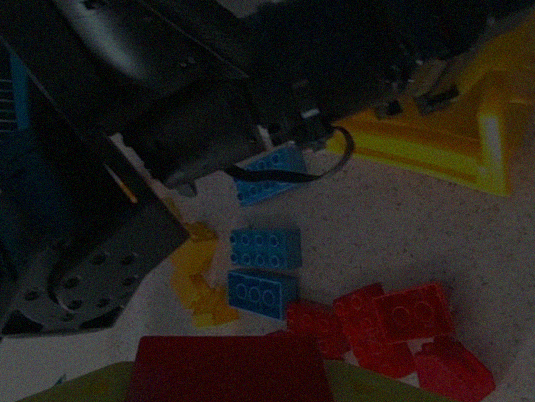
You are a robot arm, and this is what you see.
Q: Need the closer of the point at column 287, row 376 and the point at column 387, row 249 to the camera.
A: The point at column 287, row 376.
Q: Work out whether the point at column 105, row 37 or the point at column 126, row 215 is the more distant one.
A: The point at column 126, row 215.
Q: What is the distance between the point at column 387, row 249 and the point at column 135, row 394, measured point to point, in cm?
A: 30.0 centimeters.
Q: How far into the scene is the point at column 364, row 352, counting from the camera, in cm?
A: 34.8 centimeters.
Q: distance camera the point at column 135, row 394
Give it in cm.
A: 7.4 centimeters.
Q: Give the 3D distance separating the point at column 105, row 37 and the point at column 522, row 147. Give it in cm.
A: 24.3 centimeters.
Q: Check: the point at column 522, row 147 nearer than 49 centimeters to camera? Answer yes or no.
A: Yes.
